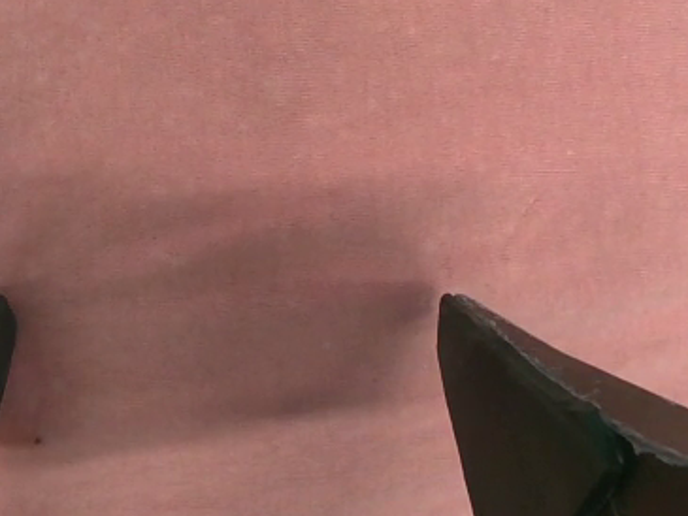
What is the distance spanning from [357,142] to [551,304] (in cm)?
6.1

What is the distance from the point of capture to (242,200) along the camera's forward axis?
0.15 metres

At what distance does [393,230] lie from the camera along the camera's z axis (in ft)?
0.52

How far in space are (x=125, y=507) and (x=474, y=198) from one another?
10.4cm

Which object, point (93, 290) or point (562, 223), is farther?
point (562, 223)

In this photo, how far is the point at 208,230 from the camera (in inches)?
5.85

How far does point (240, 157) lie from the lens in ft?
0.47

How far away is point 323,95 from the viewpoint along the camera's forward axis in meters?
0.14

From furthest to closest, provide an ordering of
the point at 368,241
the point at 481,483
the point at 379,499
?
the point at 379,499
the point at 368,241
the point at 481,483

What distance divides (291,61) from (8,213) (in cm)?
6.3

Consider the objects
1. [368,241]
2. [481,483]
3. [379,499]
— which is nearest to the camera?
[481,483]

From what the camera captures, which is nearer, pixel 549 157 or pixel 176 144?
pixel 176 144

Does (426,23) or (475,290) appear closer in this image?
(426,23)

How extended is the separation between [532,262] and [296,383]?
0.193 ft

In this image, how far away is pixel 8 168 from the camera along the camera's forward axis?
135mm

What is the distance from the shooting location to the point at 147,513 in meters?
0.17

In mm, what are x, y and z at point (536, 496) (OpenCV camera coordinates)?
(25, 32, 104)

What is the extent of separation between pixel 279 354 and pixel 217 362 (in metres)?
0.01

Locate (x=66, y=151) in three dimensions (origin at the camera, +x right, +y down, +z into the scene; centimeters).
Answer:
(-5.4, -2.0, 13.6)

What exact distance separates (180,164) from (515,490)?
0.08m

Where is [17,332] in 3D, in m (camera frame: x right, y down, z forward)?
(-0.067, 0.015, 0.147)

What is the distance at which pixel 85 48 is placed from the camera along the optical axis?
0.13m

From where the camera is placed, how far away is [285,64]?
0.461ft
